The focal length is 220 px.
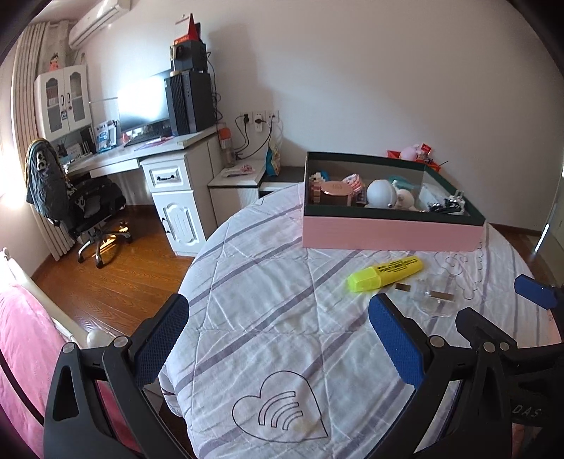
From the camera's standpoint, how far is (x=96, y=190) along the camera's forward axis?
1.15 metres

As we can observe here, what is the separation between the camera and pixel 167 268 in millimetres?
1241

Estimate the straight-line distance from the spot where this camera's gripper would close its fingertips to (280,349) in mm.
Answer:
68

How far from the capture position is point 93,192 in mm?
1137

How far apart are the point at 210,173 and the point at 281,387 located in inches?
47.97

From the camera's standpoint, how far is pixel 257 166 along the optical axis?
4.242ft

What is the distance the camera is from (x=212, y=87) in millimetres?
1156

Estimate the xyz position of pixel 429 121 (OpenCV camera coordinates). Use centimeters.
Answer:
(104.3, -75.6, 106.3)

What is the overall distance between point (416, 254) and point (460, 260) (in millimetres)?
77

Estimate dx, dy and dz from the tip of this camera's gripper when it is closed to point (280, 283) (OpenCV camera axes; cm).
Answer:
(0.4, 1.8, 9.0)

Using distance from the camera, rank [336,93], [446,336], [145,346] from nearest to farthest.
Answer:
1. [145,346]
2. [446,336]
3. [336,93]

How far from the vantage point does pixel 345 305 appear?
0.19 metres

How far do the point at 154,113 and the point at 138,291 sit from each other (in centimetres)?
116.3

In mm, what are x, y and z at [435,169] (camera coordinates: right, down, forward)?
(987, -390, 1043)

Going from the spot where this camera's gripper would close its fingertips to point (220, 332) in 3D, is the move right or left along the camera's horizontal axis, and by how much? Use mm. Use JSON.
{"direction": "left", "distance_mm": 50}

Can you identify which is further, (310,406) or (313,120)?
(313,120)

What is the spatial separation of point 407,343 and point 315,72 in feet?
4.66

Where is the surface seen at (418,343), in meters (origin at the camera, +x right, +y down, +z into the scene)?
(0.054, 0.042, 0.061)

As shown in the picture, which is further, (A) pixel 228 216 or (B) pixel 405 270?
(A) pixel 228 216

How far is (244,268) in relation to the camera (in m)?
0.24

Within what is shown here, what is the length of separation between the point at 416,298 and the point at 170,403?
26.1 centimetres

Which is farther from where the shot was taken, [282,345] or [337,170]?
[337,170]

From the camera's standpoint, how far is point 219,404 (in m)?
0.12

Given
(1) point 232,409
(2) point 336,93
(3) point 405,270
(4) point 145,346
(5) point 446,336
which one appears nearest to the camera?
(4) point 145,346

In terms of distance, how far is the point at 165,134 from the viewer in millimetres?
1099

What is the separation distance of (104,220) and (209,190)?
1028mm

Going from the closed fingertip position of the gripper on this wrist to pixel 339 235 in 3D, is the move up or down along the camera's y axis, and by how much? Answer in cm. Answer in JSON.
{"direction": "up", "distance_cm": 3.1}
